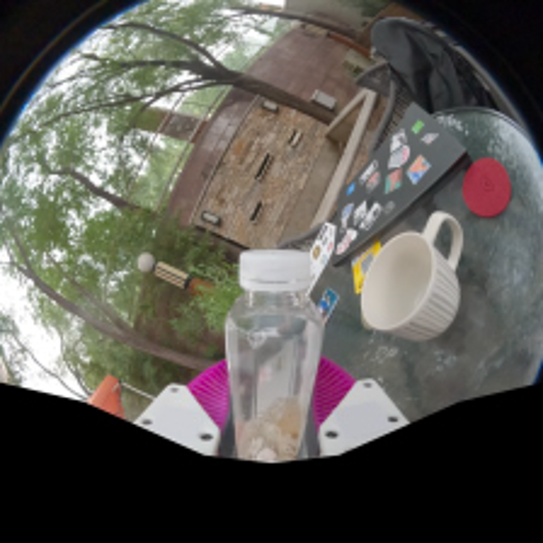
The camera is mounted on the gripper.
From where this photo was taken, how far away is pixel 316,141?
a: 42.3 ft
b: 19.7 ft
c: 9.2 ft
c
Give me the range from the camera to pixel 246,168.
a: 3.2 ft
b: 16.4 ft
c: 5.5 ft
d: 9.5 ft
d
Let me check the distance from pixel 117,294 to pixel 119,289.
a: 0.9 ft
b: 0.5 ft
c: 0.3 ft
c
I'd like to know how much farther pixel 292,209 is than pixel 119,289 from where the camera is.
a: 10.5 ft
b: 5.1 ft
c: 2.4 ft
c
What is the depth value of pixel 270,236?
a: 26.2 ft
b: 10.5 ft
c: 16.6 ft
b
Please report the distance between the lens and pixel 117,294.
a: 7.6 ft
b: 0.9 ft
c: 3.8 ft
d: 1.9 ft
a
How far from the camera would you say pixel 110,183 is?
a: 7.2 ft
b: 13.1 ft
a
